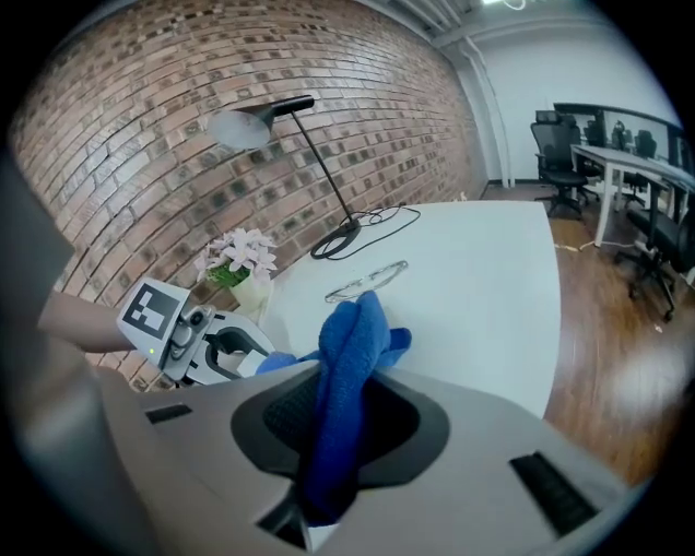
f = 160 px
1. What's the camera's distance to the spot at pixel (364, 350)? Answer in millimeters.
About 88 millimeters.
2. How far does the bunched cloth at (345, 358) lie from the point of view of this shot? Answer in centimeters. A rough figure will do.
About 9 centimeters.
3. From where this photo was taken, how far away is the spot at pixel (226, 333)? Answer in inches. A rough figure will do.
About 7 inches.
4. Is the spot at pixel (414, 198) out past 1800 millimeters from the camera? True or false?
False.
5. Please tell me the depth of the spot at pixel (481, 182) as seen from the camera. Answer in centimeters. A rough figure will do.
About 194 centimeters.
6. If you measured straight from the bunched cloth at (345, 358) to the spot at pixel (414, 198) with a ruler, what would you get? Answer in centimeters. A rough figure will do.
About 105 centimeters.
